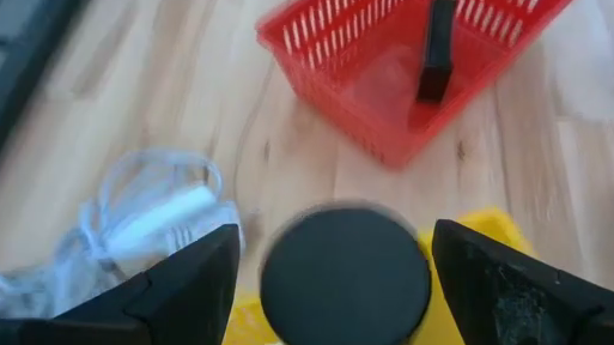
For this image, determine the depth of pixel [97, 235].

I'd say 0.183 m.

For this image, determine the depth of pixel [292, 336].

I'd say 0.095 m.

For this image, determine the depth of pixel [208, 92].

I'd say 0.270 m.

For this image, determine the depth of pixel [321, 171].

I'd say 0.234 m.

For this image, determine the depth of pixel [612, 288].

I'd say 0.191 m.

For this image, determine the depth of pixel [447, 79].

I'd say 0.226 m.

